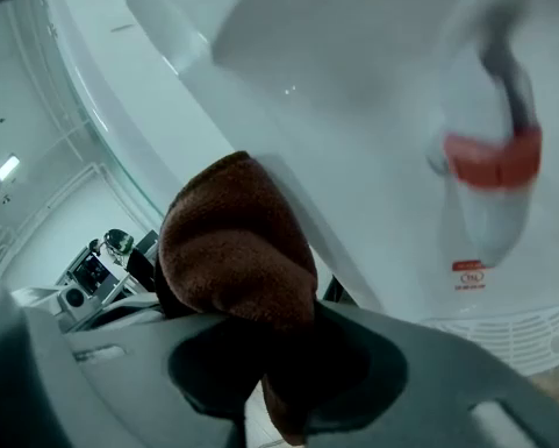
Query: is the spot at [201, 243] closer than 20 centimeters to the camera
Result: yes
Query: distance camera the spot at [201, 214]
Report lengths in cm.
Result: The spot at [201, 214] sits about 8.8 centimeters away.
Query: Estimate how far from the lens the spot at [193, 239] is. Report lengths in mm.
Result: Around 92 millimeters.
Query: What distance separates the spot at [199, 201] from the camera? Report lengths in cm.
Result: 8.7 centimeters from the camera.
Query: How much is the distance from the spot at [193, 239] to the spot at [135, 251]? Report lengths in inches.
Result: roughly 135.2 inches
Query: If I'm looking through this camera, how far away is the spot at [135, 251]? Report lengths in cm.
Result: Estimated at 252.1 centimeters.
